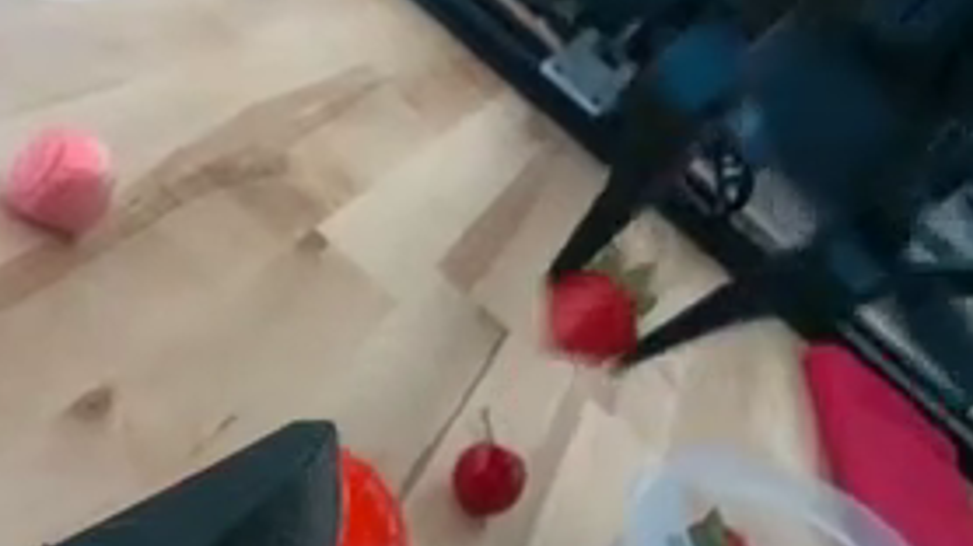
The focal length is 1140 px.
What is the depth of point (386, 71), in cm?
66.9
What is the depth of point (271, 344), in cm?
40.6
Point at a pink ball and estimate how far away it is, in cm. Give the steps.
Position in the image: (57, 190)
Edges: (46, 225), (77, 132)
Apparent size = sqrt((77 - 46)**2 + (225 - 132)**2) = 98 px
Physical size ~ 3.2 cm
Distance from the camera = focal length * physical size / apparent size = 1140 * 3.2 / 98 = 37.2 cm
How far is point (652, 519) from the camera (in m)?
0.421
